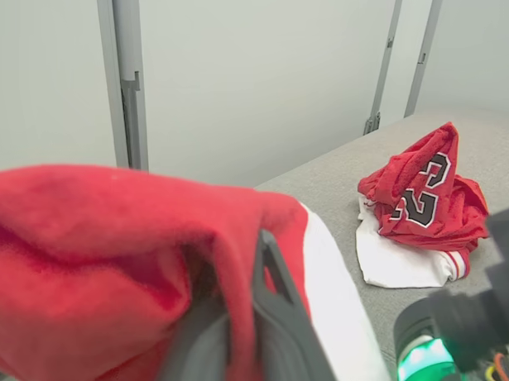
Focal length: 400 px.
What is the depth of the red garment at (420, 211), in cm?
48.0
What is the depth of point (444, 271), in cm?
45.5
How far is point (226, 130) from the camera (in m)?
0.95
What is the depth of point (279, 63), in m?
1.00
